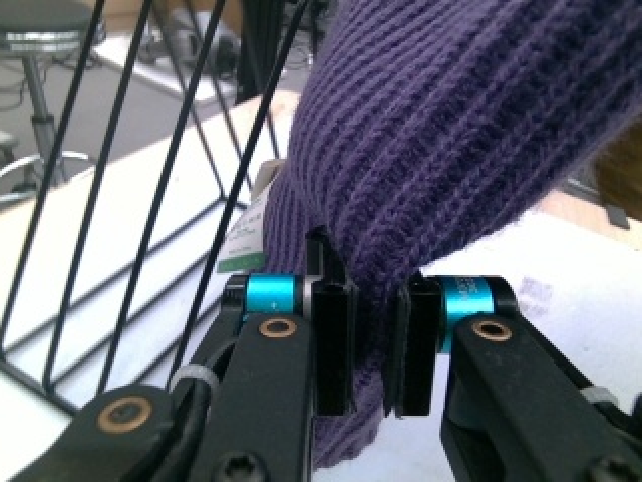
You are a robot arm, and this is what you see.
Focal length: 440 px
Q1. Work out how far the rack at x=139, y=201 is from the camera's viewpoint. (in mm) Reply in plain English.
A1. Roughly 332 mm from the viewpoint.

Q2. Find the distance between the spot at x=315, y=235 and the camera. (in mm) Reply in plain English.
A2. About 95 mm.

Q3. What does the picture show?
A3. A black gripper with blue accents holds a purple ribbed knit item above a white surface, beside a black wire rack, with a stool in the background.

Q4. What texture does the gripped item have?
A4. It has a ribbed knit texture.

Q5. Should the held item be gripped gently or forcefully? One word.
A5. Gently

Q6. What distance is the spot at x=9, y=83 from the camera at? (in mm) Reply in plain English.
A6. Its depth is about 1801 mm.

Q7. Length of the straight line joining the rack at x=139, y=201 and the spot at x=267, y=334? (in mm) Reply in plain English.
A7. It's about 296 mm.

